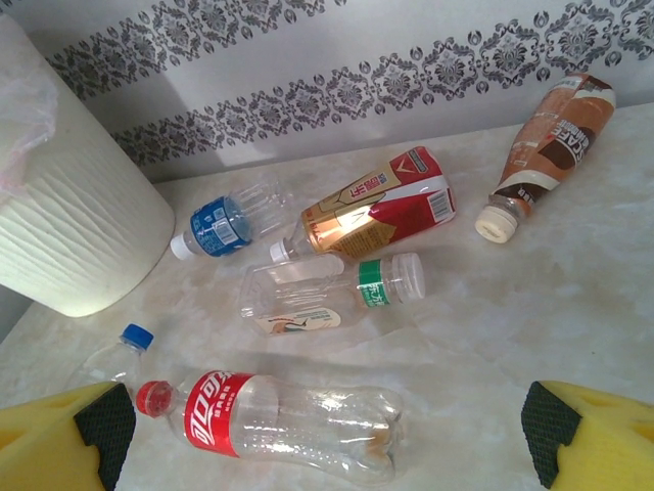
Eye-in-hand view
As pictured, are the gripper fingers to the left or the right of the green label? Left
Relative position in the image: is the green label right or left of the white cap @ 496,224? Left
